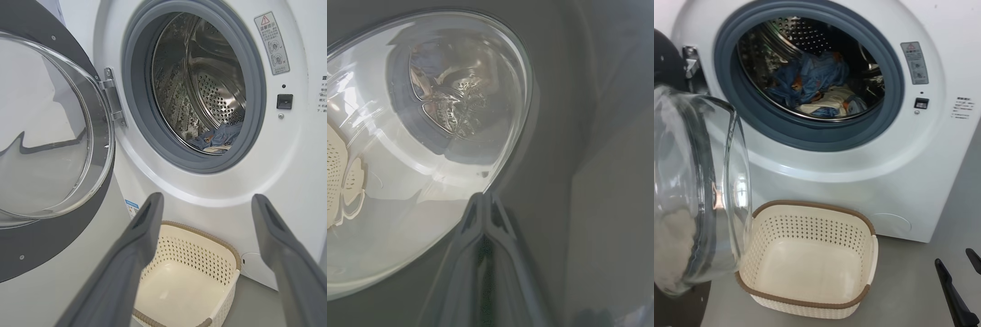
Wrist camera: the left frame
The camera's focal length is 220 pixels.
Compute the depth of the spot at pixel column 289, row 32 in camera coordinates. In centimetres, please. Reply in plain English. -> I'd say 26.2 cm.
How far is the basket at pixel column 191, row 247 from where the picture was taken? In centimetres, please. Reply in plain English. -> Looks like 57.1 cm.
distance from camera to the spot at pixel column 233, row 97? In centimetres, please. Reply in plain English. -> It's about 66.2 cm away.
need distance the basket at pixel column 191, row 247 to the spot at pixel column 128, row 119
In centimetres, please. Reply in plain English. -> Close to 36.1 cm.
Let me know the depth of the spot at pixel column 65, row 293. In centimetres, please. Reply in plain English. -> Around 62.1 cm.
Tell me how far into the scene the spot at pixel column 319, row 243 sits, measured from the camera. In centimetres, please. Reply in plain English. -> 34.4 cm, roughly.
Based on this photo, what's the distance between the spot at pixel column 169, row 144 and the spot at pixel column 65, row 293? In centimetres, please. Reply in plain English. -> It comes to 48.0 cm.
which of the spot at pixel column 290, row 54 and the spot at pixel column 128, row 119 does the camera see from farther away
Reply in plain English. -> Probably the spot at pixel column 128, row 119.
